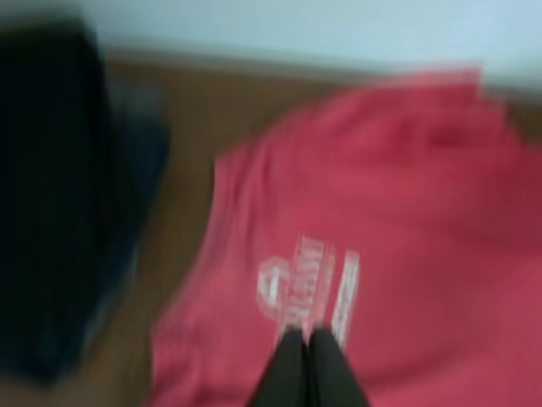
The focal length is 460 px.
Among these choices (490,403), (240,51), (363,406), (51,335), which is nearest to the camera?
(363,406)

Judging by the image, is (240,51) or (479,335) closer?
(479,335)

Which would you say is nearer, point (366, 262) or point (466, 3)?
point (466, 3)

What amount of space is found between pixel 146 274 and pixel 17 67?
22.3 centimetres

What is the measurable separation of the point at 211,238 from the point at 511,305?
32.5cm

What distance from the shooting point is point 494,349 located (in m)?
0.46

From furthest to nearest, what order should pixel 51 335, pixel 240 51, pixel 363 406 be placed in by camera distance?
pixel 240 51
pixel 51 335
pixel 363 406

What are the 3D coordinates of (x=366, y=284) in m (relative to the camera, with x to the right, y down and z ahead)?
(0.099, 0.084, 0.472)

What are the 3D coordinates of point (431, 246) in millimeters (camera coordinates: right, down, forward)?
(174, 47, 485)

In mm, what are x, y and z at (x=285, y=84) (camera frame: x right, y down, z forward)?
(18, -142, 540)

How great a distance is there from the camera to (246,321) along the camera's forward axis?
1.507 feet

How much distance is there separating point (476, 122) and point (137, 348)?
1.470 feet

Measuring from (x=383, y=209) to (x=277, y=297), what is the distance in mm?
148

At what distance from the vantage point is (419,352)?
45.3cm

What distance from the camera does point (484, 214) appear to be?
49.7 cm

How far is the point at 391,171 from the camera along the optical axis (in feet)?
1.67

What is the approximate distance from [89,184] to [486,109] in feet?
1.48

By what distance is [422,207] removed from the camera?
0.50m

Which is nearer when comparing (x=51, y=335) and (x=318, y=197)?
(x=51, y=335)

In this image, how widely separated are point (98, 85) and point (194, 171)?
0.13 metres

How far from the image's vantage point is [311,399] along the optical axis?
0.07 metres

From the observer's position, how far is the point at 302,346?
0.268 ft

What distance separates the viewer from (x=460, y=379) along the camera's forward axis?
1.463 ft
